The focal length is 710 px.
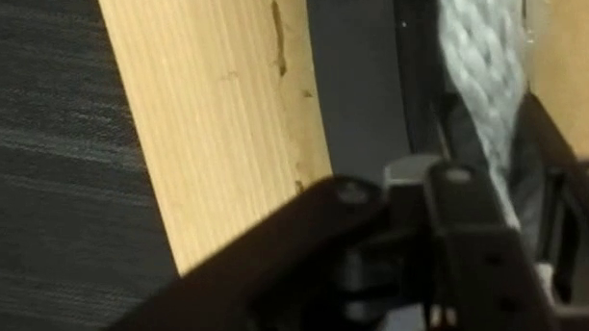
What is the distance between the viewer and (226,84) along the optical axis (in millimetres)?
294

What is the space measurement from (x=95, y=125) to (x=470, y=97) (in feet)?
3.932

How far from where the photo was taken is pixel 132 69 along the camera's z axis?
0.299 m

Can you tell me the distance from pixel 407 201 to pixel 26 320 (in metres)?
1.476

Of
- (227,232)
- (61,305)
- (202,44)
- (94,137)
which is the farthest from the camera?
(61,305)

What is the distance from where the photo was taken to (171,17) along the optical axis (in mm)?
288

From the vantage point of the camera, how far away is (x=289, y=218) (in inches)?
4.50

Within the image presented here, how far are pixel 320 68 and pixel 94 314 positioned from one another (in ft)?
4.344

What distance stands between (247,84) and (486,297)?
0.216 m

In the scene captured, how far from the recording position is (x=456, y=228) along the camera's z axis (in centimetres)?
10.4

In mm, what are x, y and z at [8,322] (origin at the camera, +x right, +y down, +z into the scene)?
(-553, 305, 1475)

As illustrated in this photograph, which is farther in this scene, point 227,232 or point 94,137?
point 94,137

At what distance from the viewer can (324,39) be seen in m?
0.206

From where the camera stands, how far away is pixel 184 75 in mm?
296

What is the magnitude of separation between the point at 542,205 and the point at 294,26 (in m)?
0.108

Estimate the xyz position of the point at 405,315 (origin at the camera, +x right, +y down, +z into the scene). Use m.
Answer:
(0.037, 0.049, 0.231)

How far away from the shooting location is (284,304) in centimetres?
10.2

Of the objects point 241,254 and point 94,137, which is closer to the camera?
point 241,254

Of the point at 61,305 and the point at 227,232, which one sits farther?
the point at 61,305

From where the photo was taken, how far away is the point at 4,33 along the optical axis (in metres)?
1.261

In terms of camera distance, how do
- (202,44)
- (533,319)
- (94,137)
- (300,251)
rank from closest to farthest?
1. (533,319)
2. (300,251)
3. (202,44)
4. (94,137)

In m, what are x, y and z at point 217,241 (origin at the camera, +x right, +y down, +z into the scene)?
(-0.033, 0.033, 0.319)

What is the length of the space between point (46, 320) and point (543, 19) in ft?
4.617
